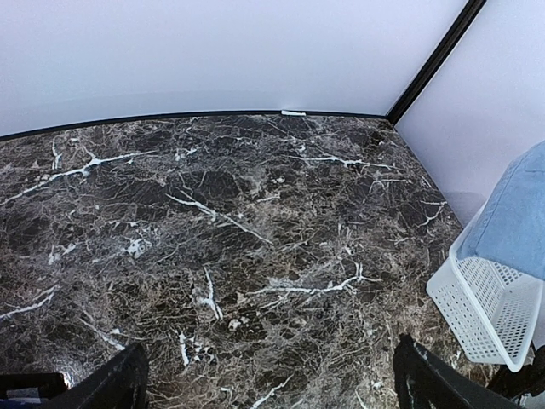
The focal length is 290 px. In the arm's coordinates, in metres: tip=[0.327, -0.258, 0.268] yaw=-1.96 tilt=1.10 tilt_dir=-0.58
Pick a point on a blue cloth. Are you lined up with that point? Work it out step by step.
Blue cloth: pixel (507, 233)
Going straight down, the gripper lands at: (196, 381)
Offset right in the image ≈ 0.351 m
Offset up in the image ≈ 0.130 m
Image right, in the arm's axes = (cos(yaw), sin(yaw)) = (cos(-1.96), sin(-1.96)) = (-0.379, -0.925)
Image up, in the arm's axes = (-sin(yaw), cos(yaw)) = (0.925, -0.379)
Move = offset right · image right + offset up · image up = 0.351 · (-0.379, -0.925) + 0.130 · (0.925, -0.379) = (-0.013, -0.374) m
Target = tip + move = (0.327, -0.258) + (-0.013, -0.374) = (0.314, -0.632) m
Distance to move = √((-0.013)² + (-0.374)²) = 0.374 m
Lined up (within 0.02 m)? 0.374 ≥ 0.02, so no
